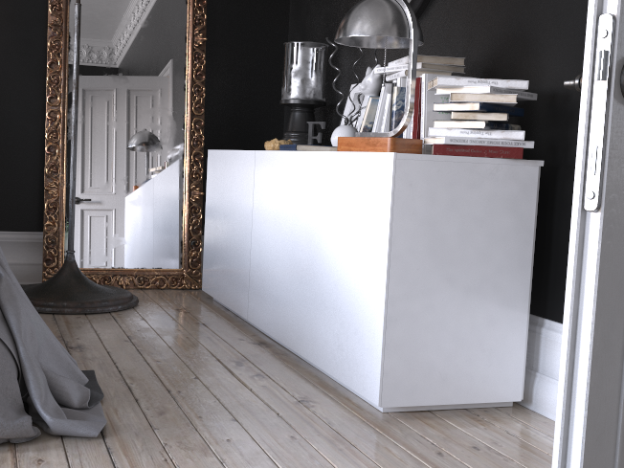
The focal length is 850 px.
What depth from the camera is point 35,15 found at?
5045mm

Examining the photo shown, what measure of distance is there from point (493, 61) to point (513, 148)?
2.16 ft

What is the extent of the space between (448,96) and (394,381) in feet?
3.37

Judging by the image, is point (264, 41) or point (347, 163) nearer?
point (347, 163)

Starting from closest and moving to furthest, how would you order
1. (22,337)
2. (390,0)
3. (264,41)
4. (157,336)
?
1. (22,337)
2. (390,0)
3. (157,336)
4. (264,41)

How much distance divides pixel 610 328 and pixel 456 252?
151cm

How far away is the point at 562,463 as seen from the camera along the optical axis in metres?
1.38

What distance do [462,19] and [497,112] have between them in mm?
874

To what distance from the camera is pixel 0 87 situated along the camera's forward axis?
5.01 m

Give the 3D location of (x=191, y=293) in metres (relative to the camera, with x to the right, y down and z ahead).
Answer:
(-0.74, 0.37, 5.20)

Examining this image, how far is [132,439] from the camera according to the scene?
2.47 m

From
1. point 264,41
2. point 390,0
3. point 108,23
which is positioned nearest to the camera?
point 390,0

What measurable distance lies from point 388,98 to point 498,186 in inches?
31.0

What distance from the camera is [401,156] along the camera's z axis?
109 inches

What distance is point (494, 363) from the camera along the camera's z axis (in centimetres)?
298

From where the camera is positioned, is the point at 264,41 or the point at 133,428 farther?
the point at 264,41

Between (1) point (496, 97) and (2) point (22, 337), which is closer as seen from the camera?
(2) point (22, 337)

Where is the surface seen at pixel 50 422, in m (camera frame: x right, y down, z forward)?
(-0.76, 0.55, 2.42)

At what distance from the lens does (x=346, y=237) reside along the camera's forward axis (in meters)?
3.09

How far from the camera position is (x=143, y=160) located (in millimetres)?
5230

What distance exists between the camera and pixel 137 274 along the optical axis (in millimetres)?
5199

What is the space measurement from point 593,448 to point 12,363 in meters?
1.73

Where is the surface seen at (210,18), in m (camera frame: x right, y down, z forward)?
(-0.66, -1.39, 5.44)
